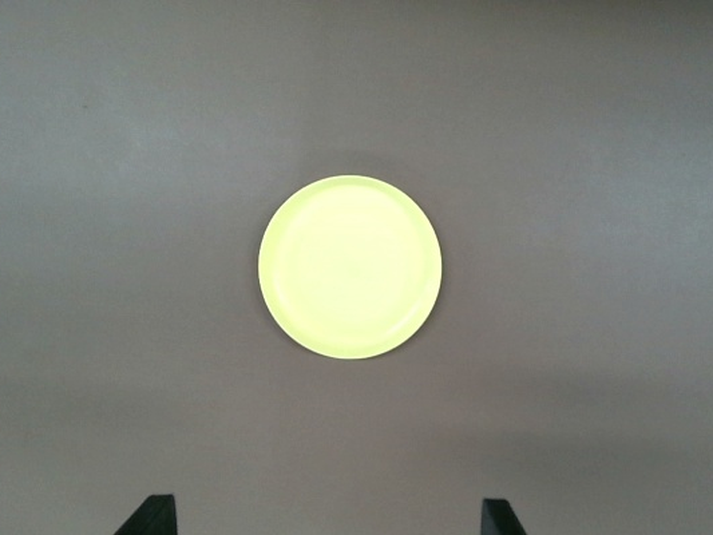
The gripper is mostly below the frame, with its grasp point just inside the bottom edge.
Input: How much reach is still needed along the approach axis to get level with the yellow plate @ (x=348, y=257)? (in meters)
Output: To be level with the yellow plate @ (x=348, y=257), the gripper must still advance 0.381 meters.
